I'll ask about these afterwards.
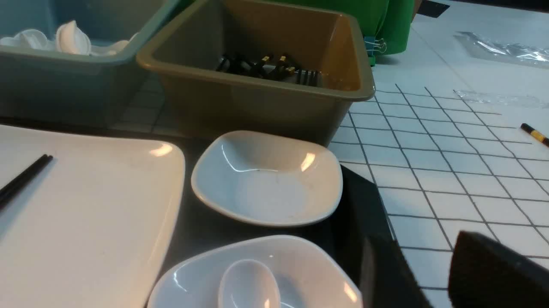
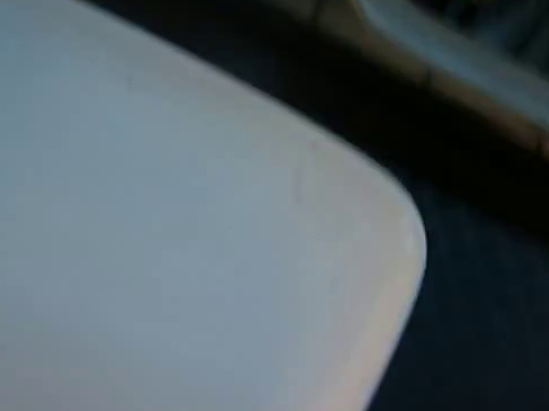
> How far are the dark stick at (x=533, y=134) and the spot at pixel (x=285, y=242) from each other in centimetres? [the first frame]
Roughly 42.5 centimeters.
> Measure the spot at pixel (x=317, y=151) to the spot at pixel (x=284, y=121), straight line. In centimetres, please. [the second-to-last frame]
I'd say 4.5 centimeters.
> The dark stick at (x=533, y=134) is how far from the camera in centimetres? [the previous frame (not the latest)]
Somewhere near 51.9 centimeters.
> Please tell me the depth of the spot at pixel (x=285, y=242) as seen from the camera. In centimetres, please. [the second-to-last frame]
About 26.8 centimeters.
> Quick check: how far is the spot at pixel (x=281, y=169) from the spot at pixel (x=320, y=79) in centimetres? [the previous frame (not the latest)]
That's roughly 25.7 centimeters.
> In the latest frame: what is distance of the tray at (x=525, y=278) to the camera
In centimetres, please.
Its depth is about 36.0 centimeters.
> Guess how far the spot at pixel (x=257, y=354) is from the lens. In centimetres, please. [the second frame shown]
I'd say 34.9 centimeters.
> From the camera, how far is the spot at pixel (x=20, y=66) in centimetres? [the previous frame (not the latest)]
Looks like 34.8 centimeters.
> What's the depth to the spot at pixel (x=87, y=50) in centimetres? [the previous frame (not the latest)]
That's 48.4 centimeters.
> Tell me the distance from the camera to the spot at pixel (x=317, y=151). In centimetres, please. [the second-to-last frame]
Maybe 36.9 centimeters.
